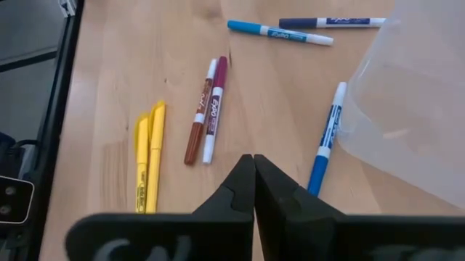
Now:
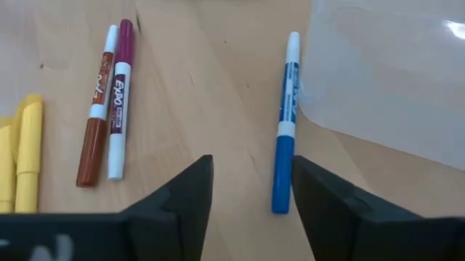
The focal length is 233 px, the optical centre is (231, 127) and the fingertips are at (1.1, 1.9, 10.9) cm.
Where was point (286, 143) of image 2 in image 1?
[321, 161]
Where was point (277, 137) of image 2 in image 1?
[316, 156]
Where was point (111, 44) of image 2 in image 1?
[211, 73]
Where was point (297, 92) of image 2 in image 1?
[336, 127]
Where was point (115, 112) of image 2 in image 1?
[211, 120]
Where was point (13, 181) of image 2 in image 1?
[148, 152]
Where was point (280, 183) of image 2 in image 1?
[312, 189]
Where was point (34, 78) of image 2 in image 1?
[160, 88]
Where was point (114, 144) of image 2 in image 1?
[208, 141]
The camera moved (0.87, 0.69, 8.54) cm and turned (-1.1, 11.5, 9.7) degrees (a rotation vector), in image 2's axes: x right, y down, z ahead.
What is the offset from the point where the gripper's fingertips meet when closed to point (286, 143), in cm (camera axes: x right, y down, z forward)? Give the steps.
Match in image 1: (321, 161)
Lens distortion: small, but there's too little parallax to triangulate reliably
Depth by eye ≈ 15.3 cm
Right of the camera = (x - centre x) * depth / focal length = (286 - 231) * 15.3 / 233 = 3.6 cm
Down from the camera = (y - centre y) * depth / focal length = (143 - 127) * 15.3 / 233 = 1.1 cm
From the fingertips = (right, down, depth) - fingertips = (3.6, 1.1, 15.3) - (1.1, 1.9, 10.9) = (2.5, -0.8, 4.4) cm
Between the fingers? no
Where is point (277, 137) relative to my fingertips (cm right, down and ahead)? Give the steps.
Match in image 1: (316, 156)
Lens distortion: small
Without the rotation = (316, 156) rotated by (1.1, -11.5, -9.7) degrees = (269, 140)
Disparity in x = 269 - 277 = -8 px, too small to triangulate
Depth by eye ≈ 15.8 cm
Right of the camera = (x - centre x) * depth / focal length = (277 - 231) * 15.8 / 233 = 3.1 cm
Down from the camera = (y - centre y) * depth / focal length = (137 - 127) * 15.8 / 233 = 0.7 cm
From the fingertips = (right, down, depth) - fingertips = (3.1, 0.7, 15.8) - (1.1, 1.9, 10.9) = (2.0, -1.2, 4.9) cm
Between the fingers? no
